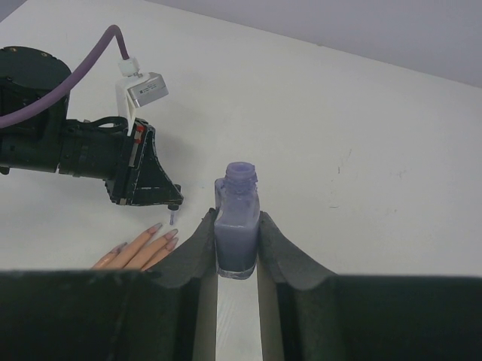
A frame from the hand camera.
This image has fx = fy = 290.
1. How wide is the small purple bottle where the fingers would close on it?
0.7 inches
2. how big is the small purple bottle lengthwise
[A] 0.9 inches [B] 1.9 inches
[B] 1.9 inches
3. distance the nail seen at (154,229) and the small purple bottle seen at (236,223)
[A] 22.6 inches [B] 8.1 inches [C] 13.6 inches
[C] 13.6 inches
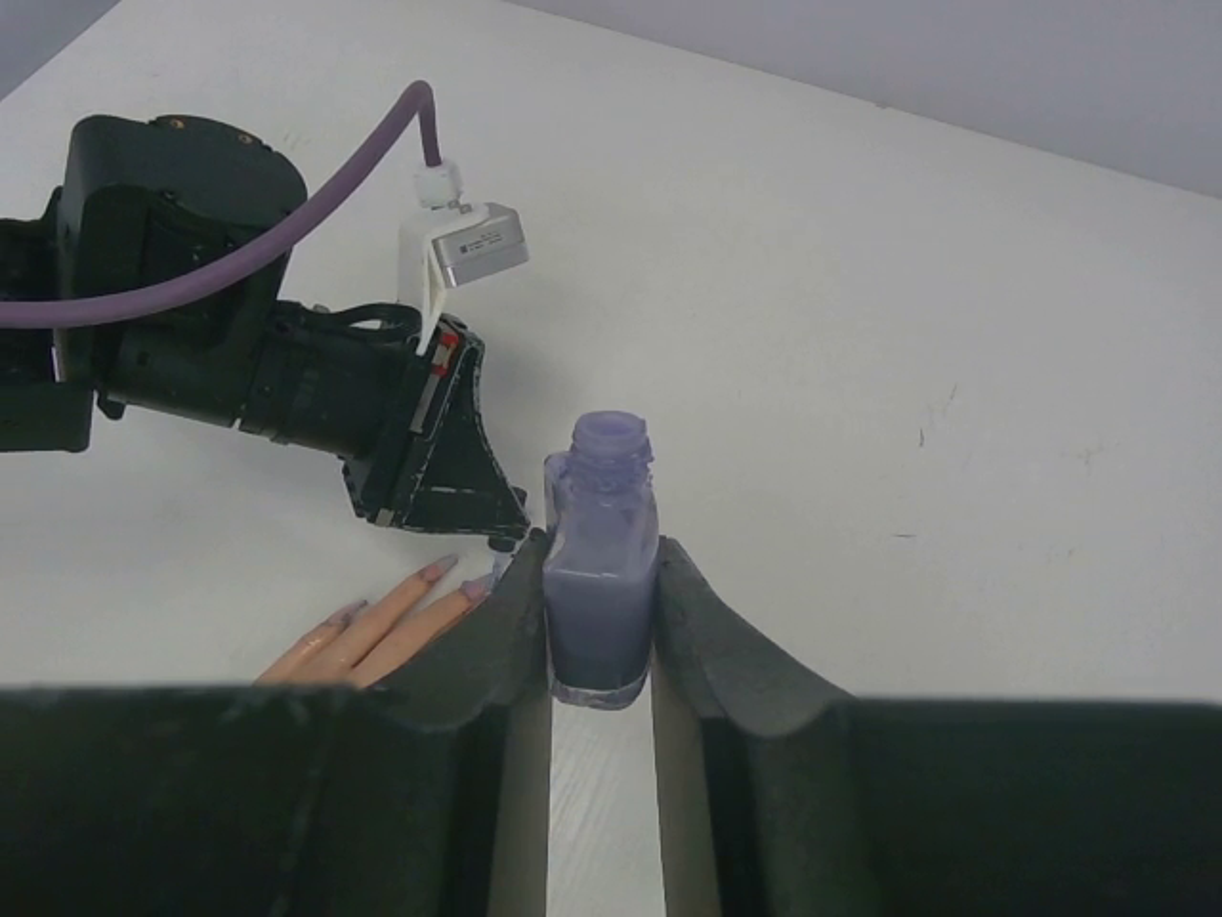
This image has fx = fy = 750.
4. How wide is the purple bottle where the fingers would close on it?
0.7 inches
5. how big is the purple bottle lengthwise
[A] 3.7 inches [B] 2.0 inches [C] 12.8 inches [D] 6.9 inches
[B] 2.0 inches
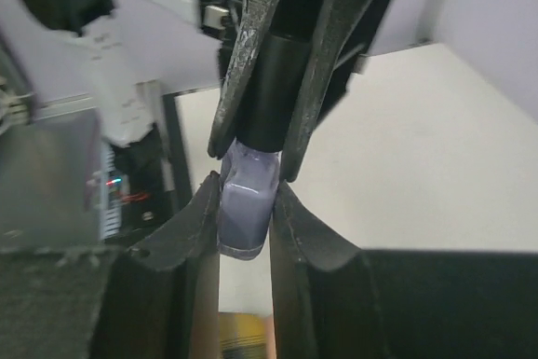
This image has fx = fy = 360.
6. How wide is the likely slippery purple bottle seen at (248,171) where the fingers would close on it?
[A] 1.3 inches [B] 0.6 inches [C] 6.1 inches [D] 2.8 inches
[B] 0.6 inches
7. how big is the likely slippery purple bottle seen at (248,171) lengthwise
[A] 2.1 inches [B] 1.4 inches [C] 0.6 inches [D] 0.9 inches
[B] 1.4 inches
